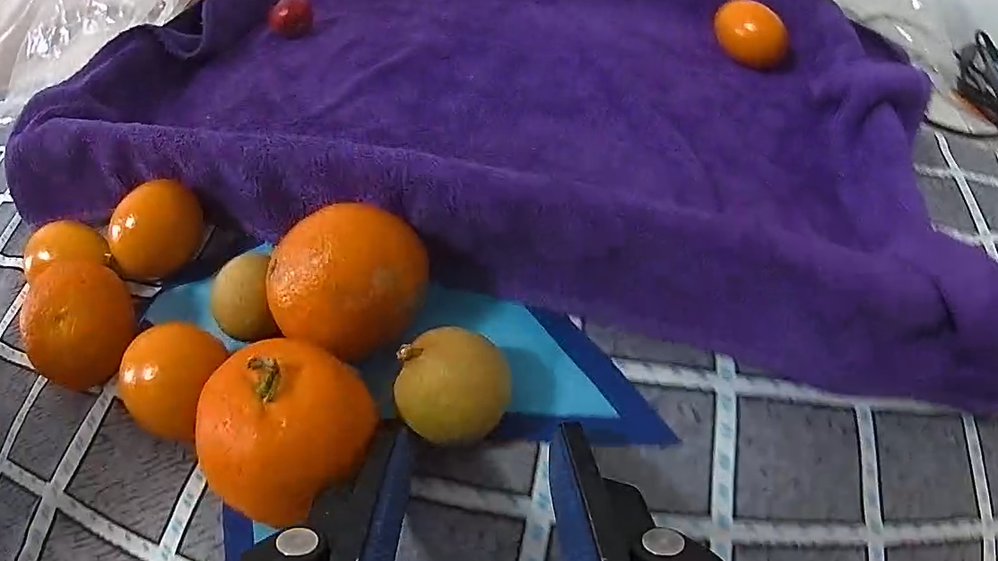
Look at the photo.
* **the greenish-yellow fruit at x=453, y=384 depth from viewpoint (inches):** 5
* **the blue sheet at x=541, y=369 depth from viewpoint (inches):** 5
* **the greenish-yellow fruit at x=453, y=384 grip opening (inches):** 1
